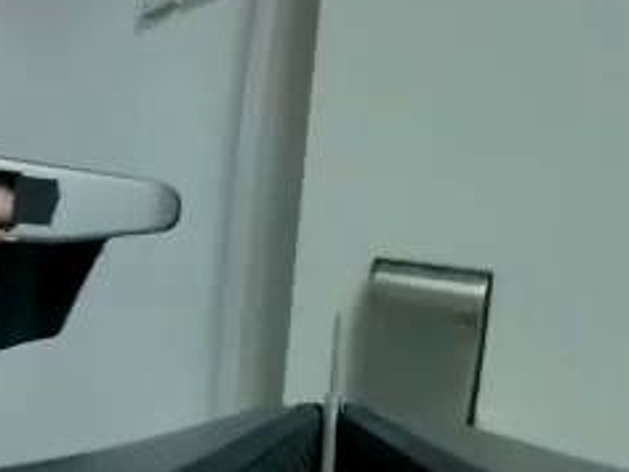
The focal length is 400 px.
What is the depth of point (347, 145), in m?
0.252
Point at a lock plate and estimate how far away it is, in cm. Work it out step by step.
Position in the image: (430, 332)
Edges: (355, 332), (479, 348)
Size in the image = √((479 - 355)² + (348 - 332)²) = 125 px
Physical size ≈ 7.2 cm
Distance = focal length · physical size / size in the image = 400 · 7.2 / 125 = 23.0 cm
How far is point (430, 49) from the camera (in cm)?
23.1
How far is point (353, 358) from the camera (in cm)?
23.8
